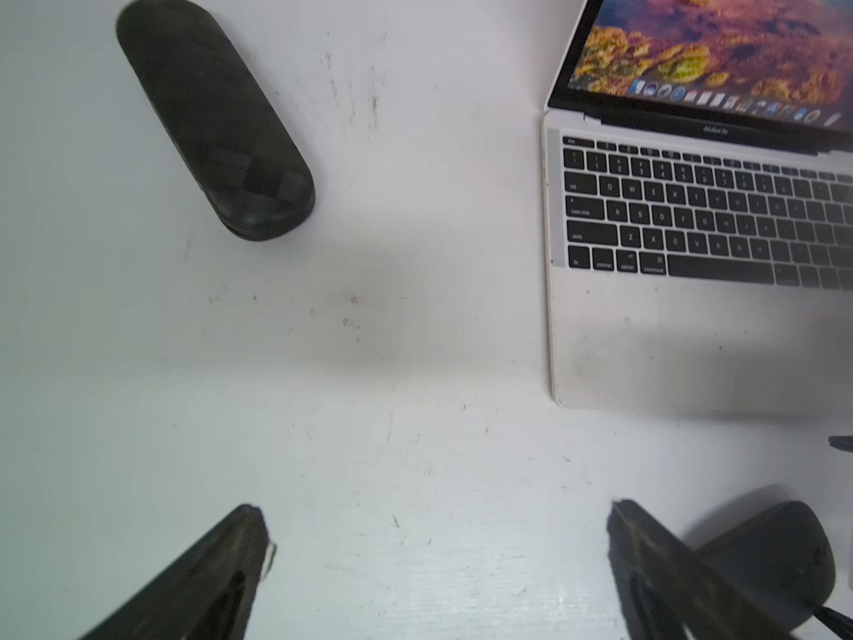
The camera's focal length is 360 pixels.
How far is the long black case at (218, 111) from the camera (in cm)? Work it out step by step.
True span ~ 6.1 cm
Edges: (171, 140), (260, 87)
Apparent span = sqrt((260 - 171)**2 + (140 - 87)**2) = 104 px
Distance from the camera = focal length * true span / apparent span = 360 * 6.1 / 104 = 21.1 cm
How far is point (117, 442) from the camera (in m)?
0.201
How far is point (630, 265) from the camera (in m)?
0.265
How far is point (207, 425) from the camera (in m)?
0.210
